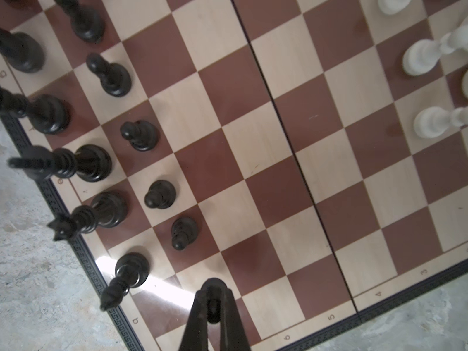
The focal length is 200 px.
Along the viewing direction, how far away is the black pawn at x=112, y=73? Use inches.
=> 4.0 in.
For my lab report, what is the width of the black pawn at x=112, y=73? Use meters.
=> 0.013 m.
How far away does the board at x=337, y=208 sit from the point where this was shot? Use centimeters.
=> 12.0 cm.
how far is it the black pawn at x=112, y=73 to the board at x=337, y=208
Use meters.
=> 0.145 m.
